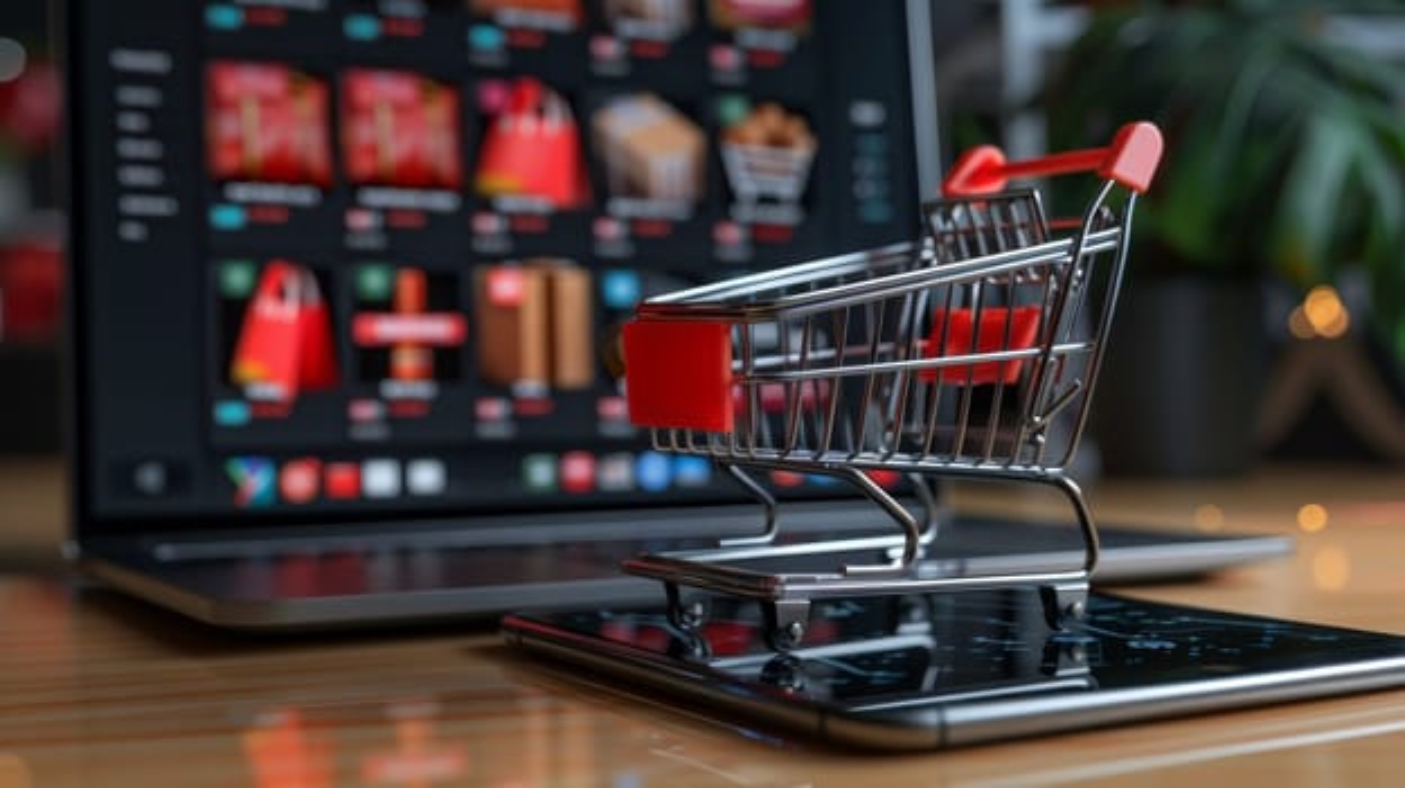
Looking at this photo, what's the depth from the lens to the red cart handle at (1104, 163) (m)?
Roughly 0.49 metres.

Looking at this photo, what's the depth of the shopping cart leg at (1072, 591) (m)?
Roughly 0.50 metres.

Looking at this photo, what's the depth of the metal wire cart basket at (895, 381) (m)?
Roughly 0.50 metres.

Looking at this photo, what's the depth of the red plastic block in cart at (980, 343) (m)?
Roughly 0.51 metres.

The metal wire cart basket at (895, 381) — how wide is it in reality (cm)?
I'd say 9 centimetres.

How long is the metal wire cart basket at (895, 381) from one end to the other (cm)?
Estimated 15 centimetres.

